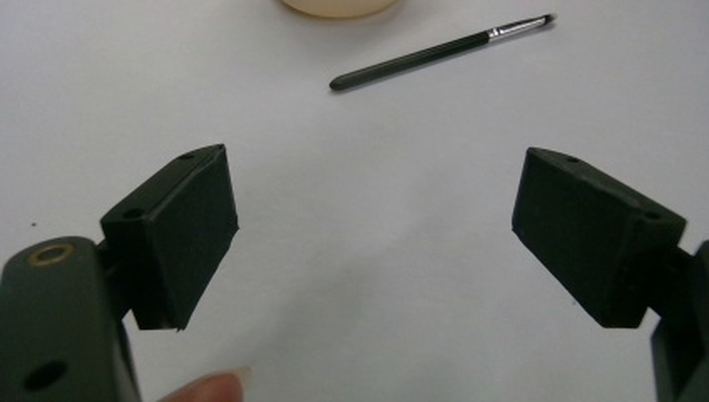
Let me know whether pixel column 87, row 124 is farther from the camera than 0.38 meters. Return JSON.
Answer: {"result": false}
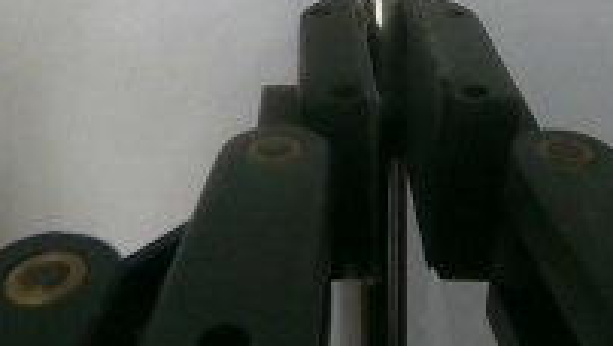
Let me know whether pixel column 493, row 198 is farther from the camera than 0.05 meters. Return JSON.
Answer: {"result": true}
